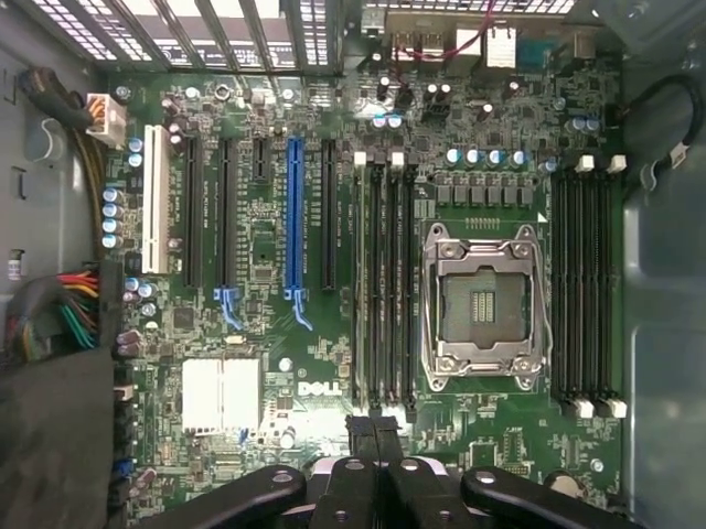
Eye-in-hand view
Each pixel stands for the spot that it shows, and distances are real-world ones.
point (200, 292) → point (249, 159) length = 8.7 centimeters
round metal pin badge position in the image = round metal pin badge not found
